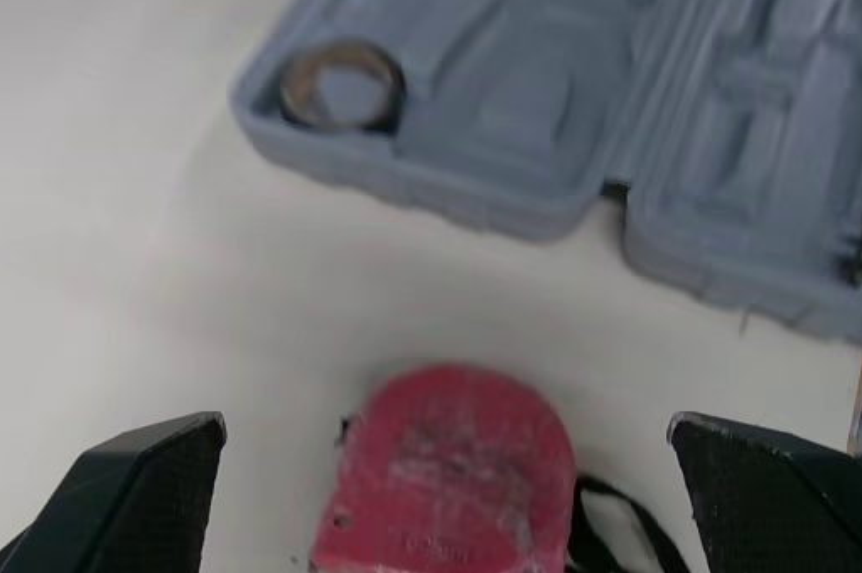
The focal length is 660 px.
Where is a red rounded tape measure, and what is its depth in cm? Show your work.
Pixel: (444, 491)
Opposite edges: (341, 458), (572, 501)
Span in the image = √((572 - 341)² + (501 - 458)²) = 235 px
True span ≈ 5.5 cm
Distance from the camera = focal length · true span / span in the image = 660 · 5.5 / 235 = 15.4 cm
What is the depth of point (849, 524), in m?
0.065
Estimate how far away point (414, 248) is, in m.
0.201
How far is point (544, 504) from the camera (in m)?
0.150
